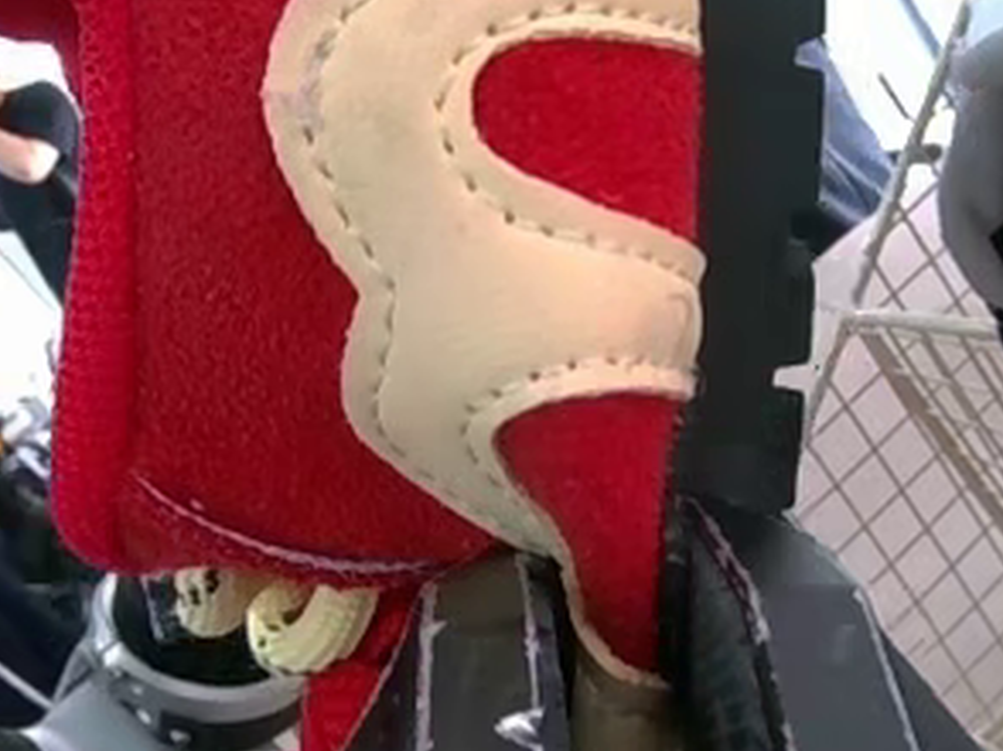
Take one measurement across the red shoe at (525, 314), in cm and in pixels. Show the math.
True size ≈ 6.4 cm
Edge pixels: (60, 509), (809, 196)
Size in the image = √((809 - 60)² + (509 - 196)²) = 812 px
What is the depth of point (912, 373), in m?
0.317
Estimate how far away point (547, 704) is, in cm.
7.2
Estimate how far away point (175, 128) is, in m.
0.085
